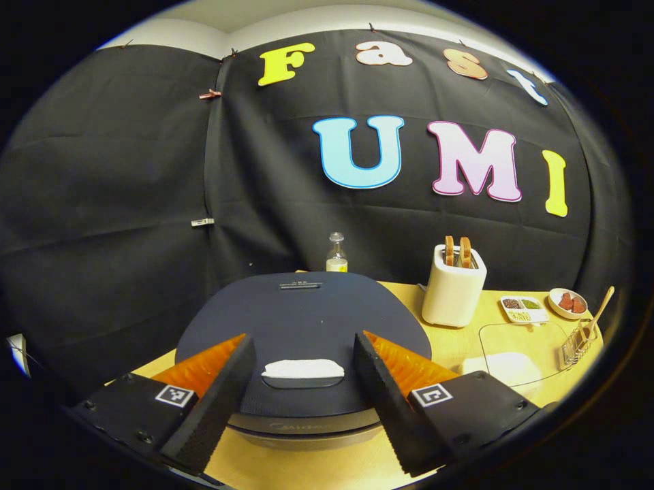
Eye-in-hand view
> Can you see whether the spot at x=264, y=258 or the spot at x=458, y=214 is farther from the camera?
Options: the spot at x=458, y=214 | the spot at x=264, y=258
the spot at x=264, y=258
> How far is the spot at x=264, y=258 located from the spot at x=167, y=273?
Options: 658 mm | 260 mm | 414 mm
414 mm
> What's the depth of the spot at x=167, y=273 in this frame?
Options: 667 mm | 465 mm
667 mm
> Camera distance of the spot at x=438, y=153?
Options: 932 mm | 1433 mm | 606 mm
606 mm
> Say the depth of the spot at x=239, y=186.
Options: 840 mm | 1273 mm
840 mm
